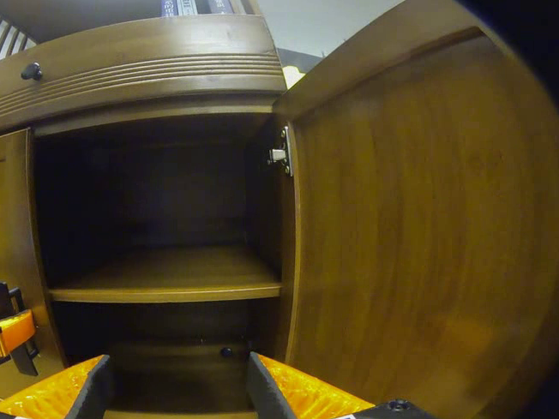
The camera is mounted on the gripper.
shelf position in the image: column 169, row 277
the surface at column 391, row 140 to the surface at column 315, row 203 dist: 0.105 metres.
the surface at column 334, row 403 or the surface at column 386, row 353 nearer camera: The surface at column 334, row 403.
